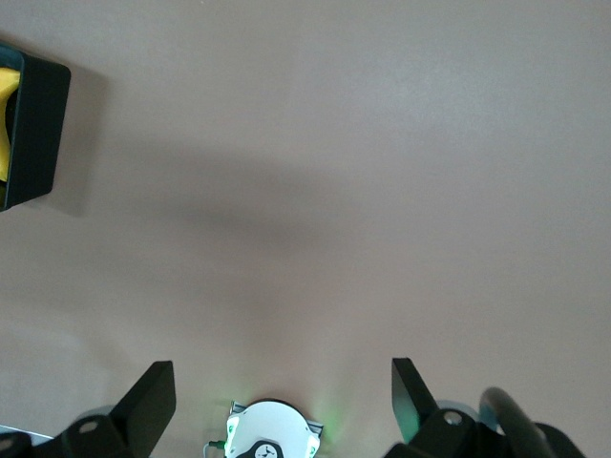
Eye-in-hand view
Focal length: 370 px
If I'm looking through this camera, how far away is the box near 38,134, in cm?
55.6 cm
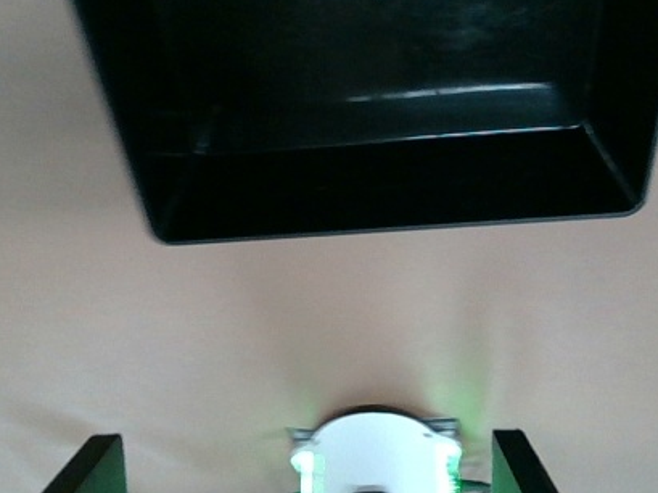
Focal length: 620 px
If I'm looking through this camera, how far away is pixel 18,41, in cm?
44.1 cm
